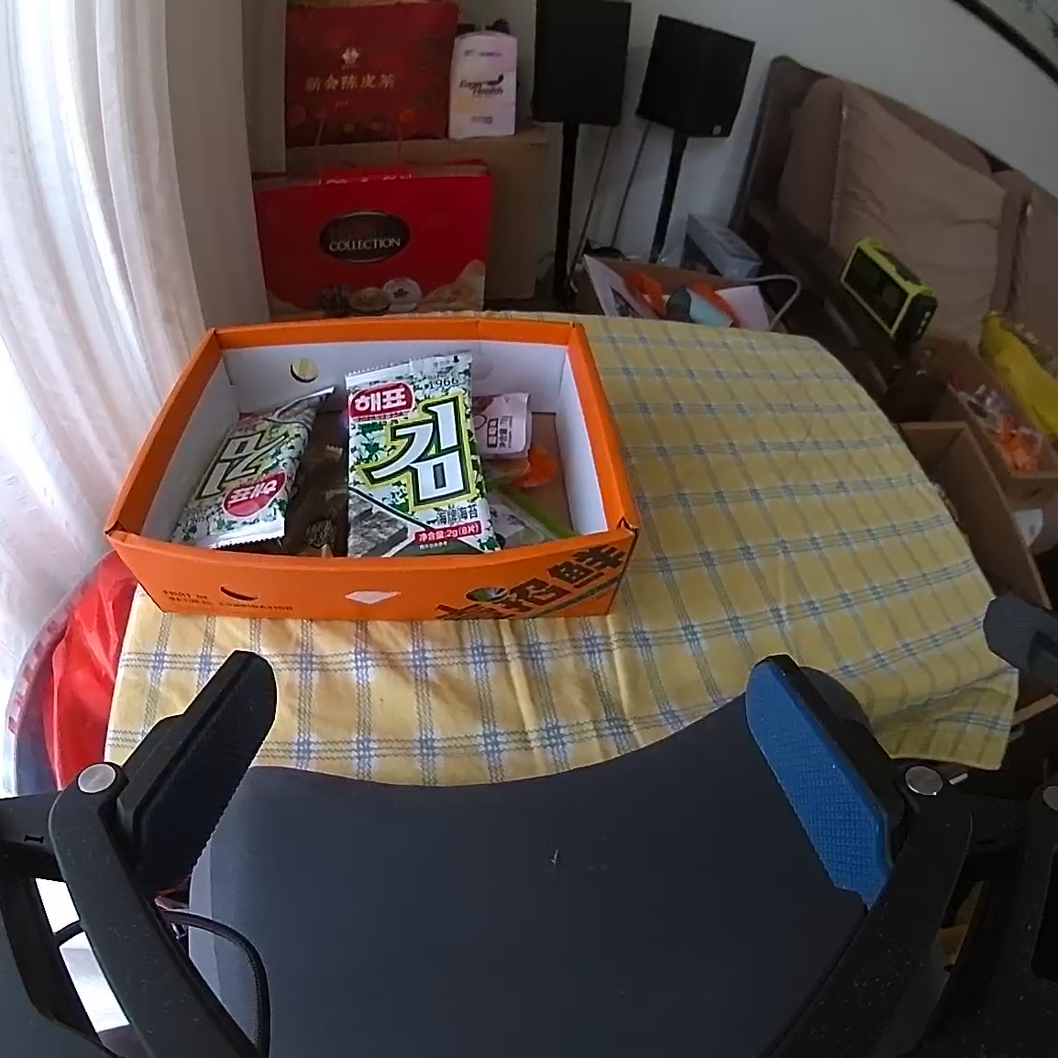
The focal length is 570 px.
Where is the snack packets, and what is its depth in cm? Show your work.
Position in the image: (414, 465)
Endpoints: (347, 471), (477, 451)
Apparent size = √((477 − 347)² + (471 − 451)²) = 132 px
Real size ≈ 7.0 cm
Depth = focal length × real size ÷ apparent size = 570 × 7.0 ÷ 132 = 30.2 cm
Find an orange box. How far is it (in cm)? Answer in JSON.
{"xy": [378, 589], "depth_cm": 24.1}
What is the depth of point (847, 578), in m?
0.323
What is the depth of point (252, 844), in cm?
16.9
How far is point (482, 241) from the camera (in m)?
0.687
